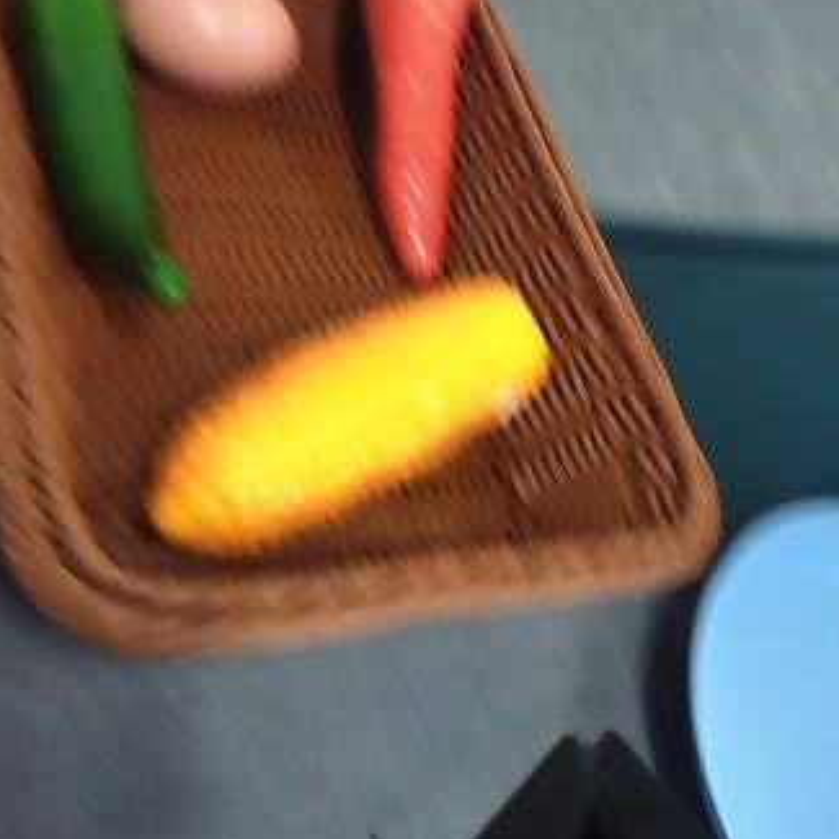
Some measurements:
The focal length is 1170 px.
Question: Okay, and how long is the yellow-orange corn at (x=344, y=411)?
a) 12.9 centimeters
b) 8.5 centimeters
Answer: a

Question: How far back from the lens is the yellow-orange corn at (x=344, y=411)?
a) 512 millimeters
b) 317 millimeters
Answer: b

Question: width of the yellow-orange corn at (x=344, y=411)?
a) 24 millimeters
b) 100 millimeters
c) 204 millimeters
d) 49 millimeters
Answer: d

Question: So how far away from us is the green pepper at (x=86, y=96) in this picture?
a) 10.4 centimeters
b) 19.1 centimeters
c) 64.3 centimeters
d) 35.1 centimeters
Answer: d

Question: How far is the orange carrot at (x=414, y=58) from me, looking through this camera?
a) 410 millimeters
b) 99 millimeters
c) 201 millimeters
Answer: a

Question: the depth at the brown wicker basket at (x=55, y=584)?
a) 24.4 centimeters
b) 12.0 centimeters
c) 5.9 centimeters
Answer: a

